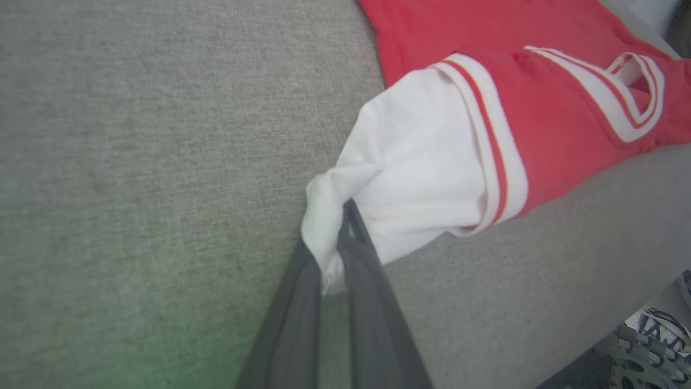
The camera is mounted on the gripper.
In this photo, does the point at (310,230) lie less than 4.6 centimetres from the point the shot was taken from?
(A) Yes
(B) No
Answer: B
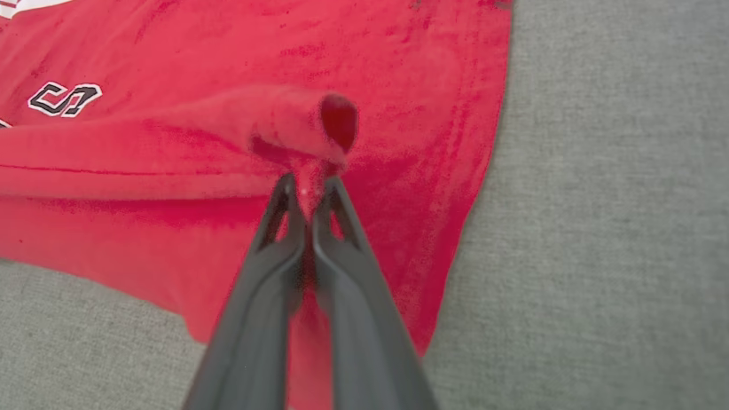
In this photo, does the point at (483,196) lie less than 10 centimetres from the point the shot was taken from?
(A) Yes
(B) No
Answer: B
